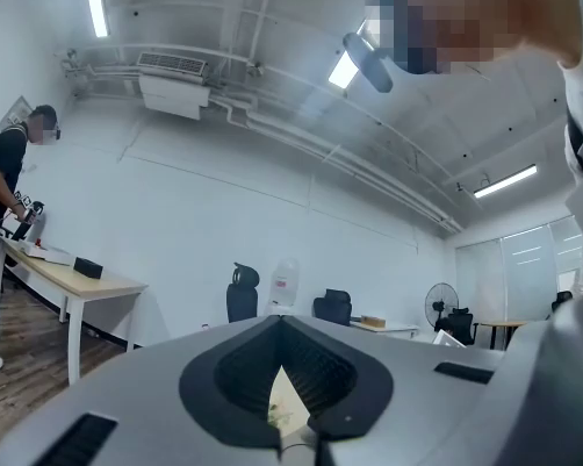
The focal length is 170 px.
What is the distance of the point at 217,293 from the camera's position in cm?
172.5

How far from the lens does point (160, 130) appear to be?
6.165 ft

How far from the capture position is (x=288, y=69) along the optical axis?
5.813 ft

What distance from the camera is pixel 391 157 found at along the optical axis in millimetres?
2967

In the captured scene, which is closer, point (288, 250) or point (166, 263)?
point (166, 263)

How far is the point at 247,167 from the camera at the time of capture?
2.225m

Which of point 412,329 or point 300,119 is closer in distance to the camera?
point 412,329

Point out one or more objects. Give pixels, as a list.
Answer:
- desk [71,280]

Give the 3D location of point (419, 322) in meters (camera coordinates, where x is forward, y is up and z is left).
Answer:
(2.706, -1.698, -2.433)

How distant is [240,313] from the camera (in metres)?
1.040

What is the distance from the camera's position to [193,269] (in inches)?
66.78

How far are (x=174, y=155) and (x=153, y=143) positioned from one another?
0.389 m

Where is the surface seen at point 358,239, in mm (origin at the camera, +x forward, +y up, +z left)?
(2568, -108, -1012)

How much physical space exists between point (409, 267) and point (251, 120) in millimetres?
3466

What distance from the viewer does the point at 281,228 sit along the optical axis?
217.3 centimetres

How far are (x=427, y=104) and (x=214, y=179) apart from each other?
330.7 centimetres

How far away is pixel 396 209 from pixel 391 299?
5.552 feet

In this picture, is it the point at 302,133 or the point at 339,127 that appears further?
the point at 339,127
